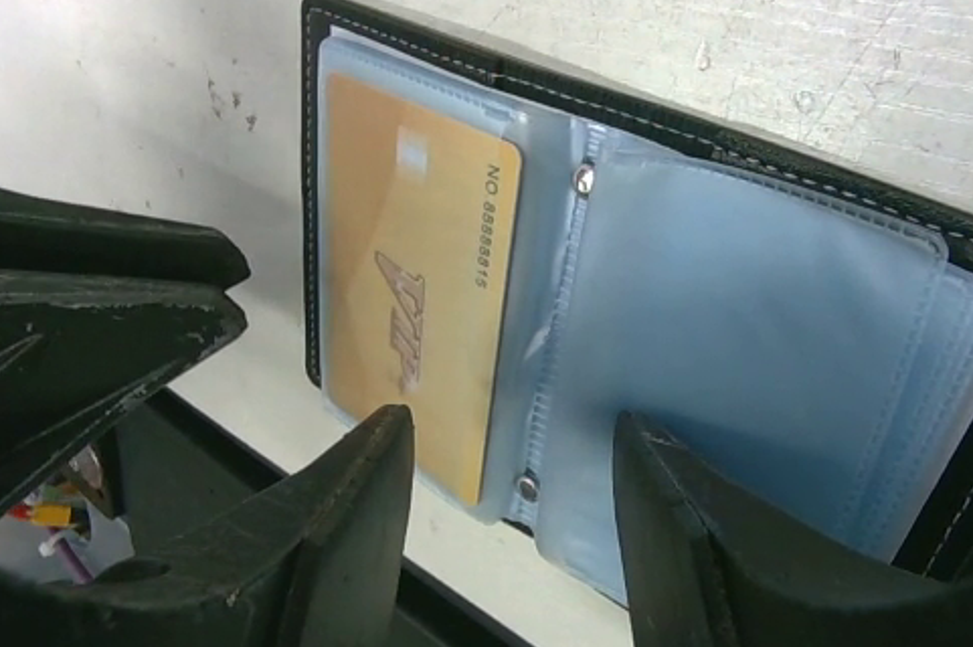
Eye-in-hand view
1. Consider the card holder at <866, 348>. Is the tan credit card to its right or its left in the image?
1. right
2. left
2. left
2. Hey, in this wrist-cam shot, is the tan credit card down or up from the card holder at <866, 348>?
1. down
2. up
2. up
